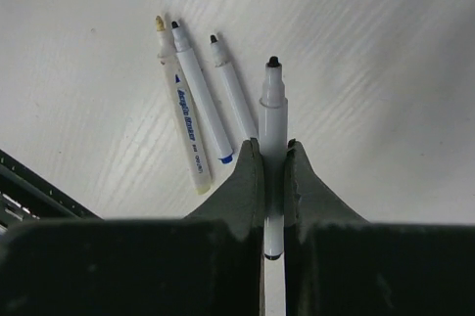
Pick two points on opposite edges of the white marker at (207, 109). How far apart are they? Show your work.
Real size ≈ 8.6 cm
Opposite edges: (173, 21), (228, 163)
Apparent size = √((228 - 173)² + (163 - 21)²) = 152 px
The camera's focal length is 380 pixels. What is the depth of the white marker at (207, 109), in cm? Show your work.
Distance = focal length × real size / apparent size = 380 × 8.6 / 152 = 21.5 cm
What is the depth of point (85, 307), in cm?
3.1
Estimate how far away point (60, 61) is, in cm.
23.8
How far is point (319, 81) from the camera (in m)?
0.194
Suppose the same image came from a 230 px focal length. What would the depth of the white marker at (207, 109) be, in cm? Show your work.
Distance = focal length × real size / apparent size = 230 × 8.6 / 152 = 13.0 cm
